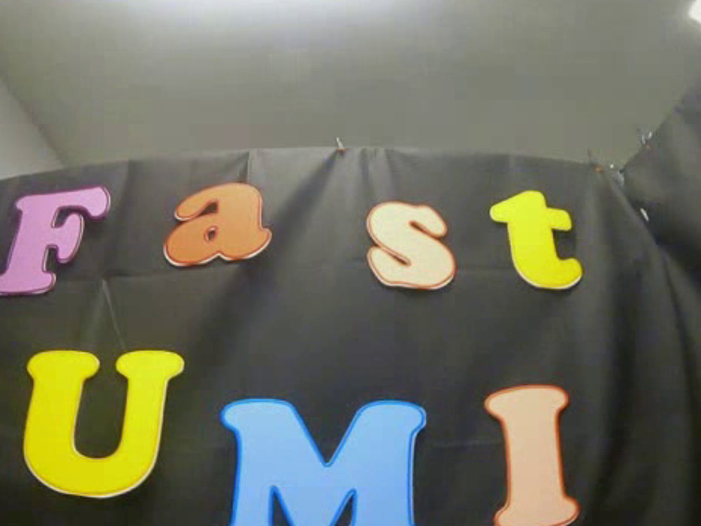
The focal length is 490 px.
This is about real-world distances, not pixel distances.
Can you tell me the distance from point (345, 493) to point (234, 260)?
1.819 ft

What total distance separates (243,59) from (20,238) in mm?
1516

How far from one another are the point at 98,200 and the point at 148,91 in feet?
4.63

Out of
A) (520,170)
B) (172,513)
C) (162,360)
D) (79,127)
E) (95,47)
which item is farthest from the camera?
(79,127)

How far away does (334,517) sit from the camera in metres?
0.70

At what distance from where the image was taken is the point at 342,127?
2.47m

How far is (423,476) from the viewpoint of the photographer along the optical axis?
0.75 meters

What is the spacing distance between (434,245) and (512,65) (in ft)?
5.40

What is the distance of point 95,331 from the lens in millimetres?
870

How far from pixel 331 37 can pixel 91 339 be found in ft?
5.98

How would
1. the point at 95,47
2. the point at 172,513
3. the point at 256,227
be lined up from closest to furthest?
the point at 172,513, the point at 256,227, the point at 95,47

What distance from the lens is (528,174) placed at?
47.02 inches

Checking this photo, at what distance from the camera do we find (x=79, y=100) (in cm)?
213.9

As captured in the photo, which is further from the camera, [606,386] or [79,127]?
[79,127]

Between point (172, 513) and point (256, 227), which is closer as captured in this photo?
point (172, 513)

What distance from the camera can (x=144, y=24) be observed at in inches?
72.78

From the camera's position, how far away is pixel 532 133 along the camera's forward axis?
2460 mm

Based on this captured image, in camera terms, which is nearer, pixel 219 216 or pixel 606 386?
pixel 606 386

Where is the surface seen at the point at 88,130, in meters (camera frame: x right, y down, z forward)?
(-1.316, -0.888, 2.317)

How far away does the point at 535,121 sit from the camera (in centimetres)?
239.4

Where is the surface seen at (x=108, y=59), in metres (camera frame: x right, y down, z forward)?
(-1.028, -1.173, 1.969)

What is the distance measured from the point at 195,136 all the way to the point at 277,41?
766 millimetres

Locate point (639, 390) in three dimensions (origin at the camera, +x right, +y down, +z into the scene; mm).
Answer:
(601, 243, 854)
